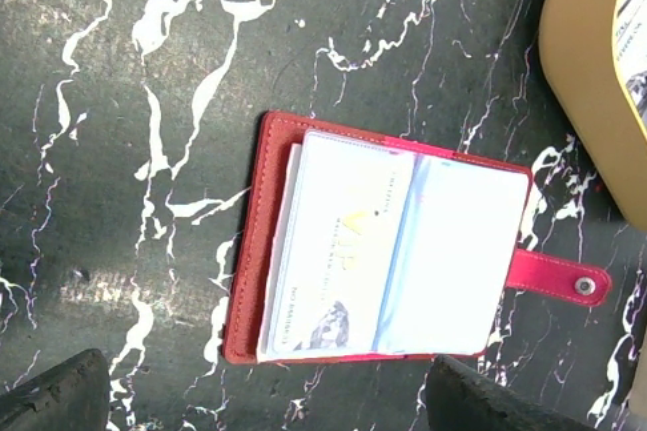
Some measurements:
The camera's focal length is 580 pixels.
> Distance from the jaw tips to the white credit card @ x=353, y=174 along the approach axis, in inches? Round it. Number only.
4
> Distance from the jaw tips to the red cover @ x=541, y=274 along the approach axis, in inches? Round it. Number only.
5
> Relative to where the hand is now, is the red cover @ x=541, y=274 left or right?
right
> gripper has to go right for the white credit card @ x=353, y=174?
yes
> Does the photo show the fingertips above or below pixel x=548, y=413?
above
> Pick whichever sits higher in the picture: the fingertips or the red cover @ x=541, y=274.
the red cover @ x=541, y=274
